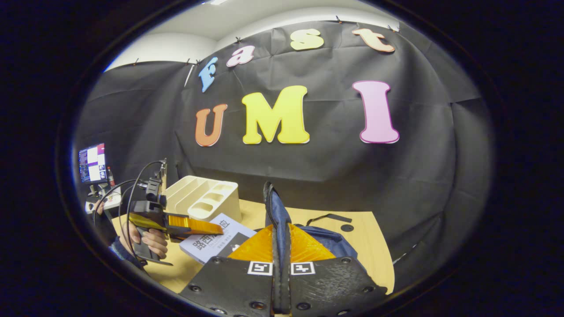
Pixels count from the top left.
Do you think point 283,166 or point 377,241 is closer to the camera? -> Weighing point 283,166 against point 377,241 for camera distance, the nearer is point 377,241.
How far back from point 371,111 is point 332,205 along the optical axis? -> The depth of point 332,205 exceeds that of point 371,111 by 21.1 centimeters.
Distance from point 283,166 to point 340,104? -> The straight-line distance between point 340,104 and point 283,166 is 39.9 centimeters.
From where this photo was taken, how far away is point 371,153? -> In camera coordinates, point 371,153 has a depth of 47.5 centimeters.
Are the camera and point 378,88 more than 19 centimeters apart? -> yes
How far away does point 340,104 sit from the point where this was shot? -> The image puts point 340,104 at a depth of 49.4 centimeters.
